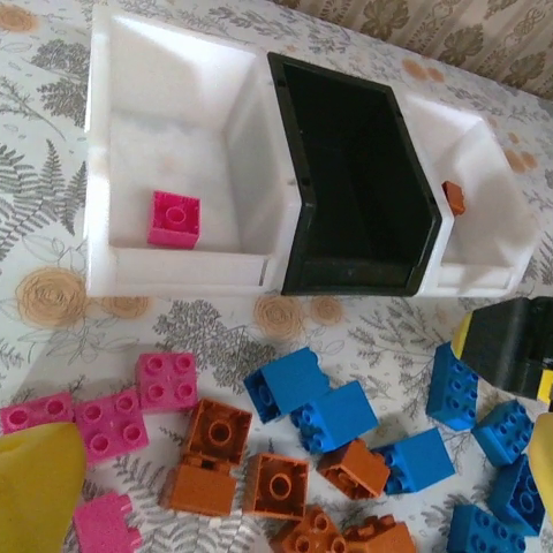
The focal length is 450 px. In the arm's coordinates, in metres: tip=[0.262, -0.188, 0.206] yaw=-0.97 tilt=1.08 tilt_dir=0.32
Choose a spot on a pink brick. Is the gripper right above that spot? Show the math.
Pink brick: at (175, 220)
Spot straight below the gripper: (145, 511)
Gap right in the image ~ -0.013 m, after correcting for the viewing angle (in raw pixels, the point is right of the landing spot)
Gap up in the image ~ 0.176 m
Image right, in the arm's axes = (cos(yaw), sin(yaw)) = (cos(-0.97), sin(-0.97)) = (0.565, -0.825)
Image up, in the arm's axes = (-sin(yaw), cos(yaw)) = (0.825, 0.565)
Move = gap right * image right + gap up * image up = -0.013 * (0.565, -0.825) + 0.176 * (0.825, 0.565) = (0.138, 0.110) m
Goal = tip + move = (0.262, -0.188) + (0.138, 0.110) = (0.400, -0.078) m
Length of the move = sqrt(0.138**2 + 0.110**2) = 0.176 m
Lined up (within 0.02 m)? 0.176 >= 0.02, so no
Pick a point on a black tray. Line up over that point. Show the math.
Black tray: at (354, 275)
Spot straight below the gripper: (145, 511)
Gap right in the image ~ 0.115 m
Gap up in the image ~ 0.154 m
Image right, in the arm's axes = (cos(yaw), sin(yaw)) = (cos(-0.97), sin(-0.97)) = (0.565, -0.825)
Image up, in the arm's axes = (-sin(yaw), cos(yaw)) = (0.825, 0.565)
Move = gap right * image right + gap up * image up = 0.115 * (0.565, -0.825) + 0.154 * (0.825, 0.565) = (0.192, -0.008) m
Goal = tip + move = (0.262, -0.188) + (0.192, -0.008) = (0.454, -0.196) m
Length of the move = sqrt(0.192**2 + (-0.008)**2) = 0.192 m
Lined up before the move (within 0.02 m)? 0.192 >= 0.02, so no
